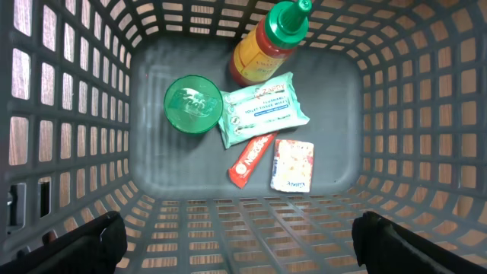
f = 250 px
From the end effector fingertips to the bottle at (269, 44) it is 19.3 centimetres.
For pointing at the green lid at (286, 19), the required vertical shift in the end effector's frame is up.
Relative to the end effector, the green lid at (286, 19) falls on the right.
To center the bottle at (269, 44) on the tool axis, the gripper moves 2.5 centimetres to the right and 4.8 centimetres up.
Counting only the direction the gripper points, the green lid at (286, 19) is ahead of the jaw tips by 16.7 centimetres.
